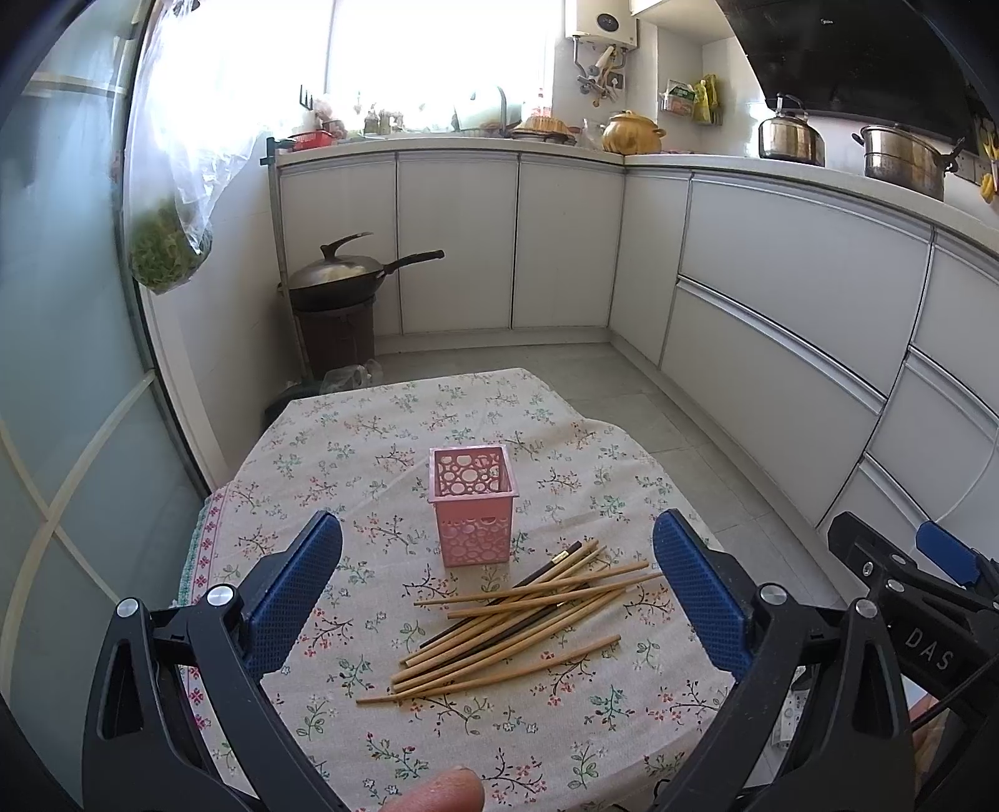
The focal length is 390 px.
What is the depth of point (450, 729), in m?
0.22
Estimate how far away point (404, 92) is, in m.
1.30
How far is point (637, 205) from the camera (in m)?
1.15
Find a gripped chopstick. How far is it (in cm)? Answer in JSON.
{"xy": [605, 641], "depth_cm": 29.4}
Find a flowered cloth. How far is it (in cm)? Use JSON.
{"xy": [587, 731], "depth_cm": 22.2}
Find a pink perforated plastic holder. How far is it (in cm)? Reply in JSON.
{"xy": [484, 525], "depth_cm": 33.9}
